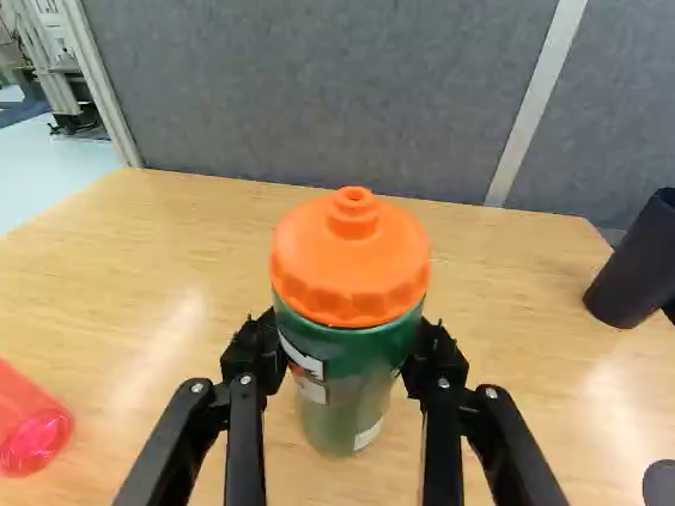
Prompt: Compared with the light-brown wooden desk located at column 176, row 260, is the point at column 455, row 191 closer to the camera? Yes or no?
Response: No.

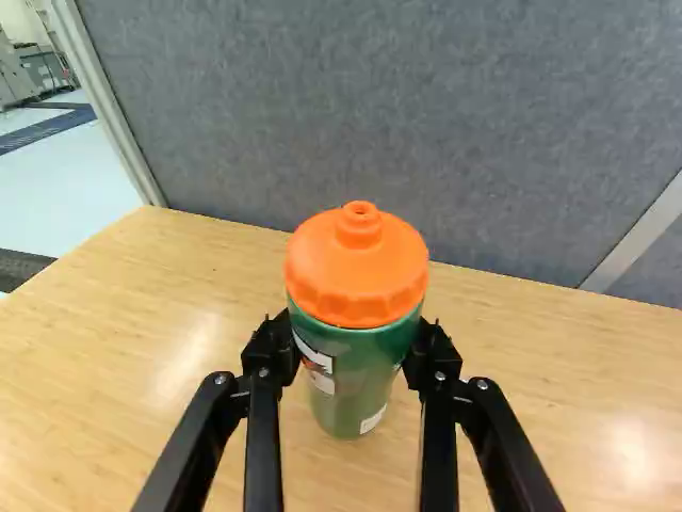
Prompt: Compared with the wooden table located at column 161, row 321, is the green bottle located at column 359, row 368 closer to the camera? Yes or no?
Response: Yes.

